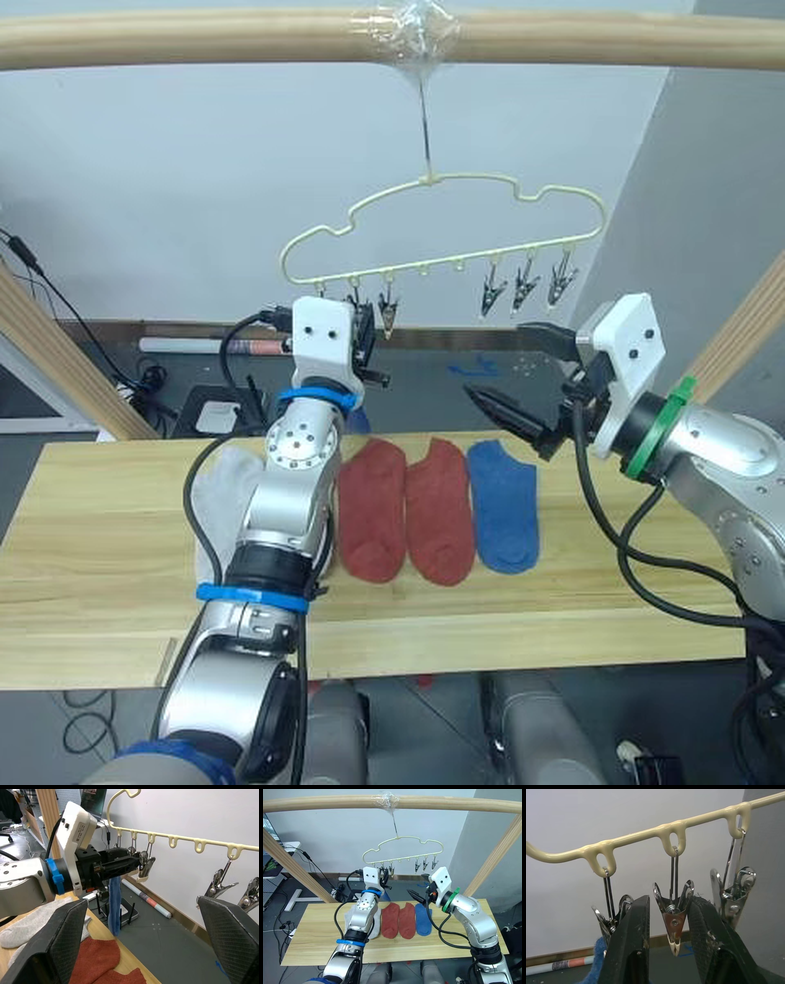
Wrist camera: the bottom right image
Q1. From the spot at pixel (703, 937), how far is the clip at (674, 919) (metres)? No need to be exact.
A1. ~0.03 meters

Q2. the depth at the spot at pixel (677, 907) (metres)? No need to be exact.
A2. ~0.10 meters

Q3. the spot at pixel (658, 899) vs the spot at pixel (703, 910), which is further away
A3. The spot at pixel (658, 899)

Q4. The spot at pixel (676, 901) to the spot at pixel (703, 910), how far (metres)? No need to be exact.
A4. ~0.03 meters

